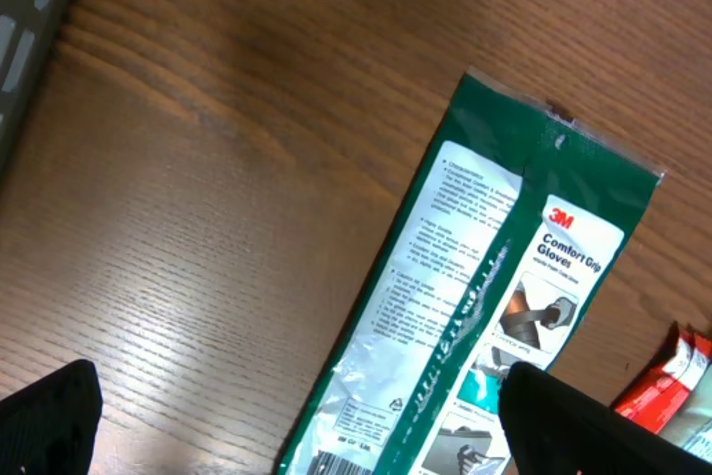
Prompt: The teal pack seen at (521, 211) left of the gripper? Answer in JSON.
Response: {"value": false}

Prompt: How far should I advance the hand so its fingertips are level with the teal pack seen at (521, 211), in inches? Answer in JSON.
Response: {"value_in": 6.4}

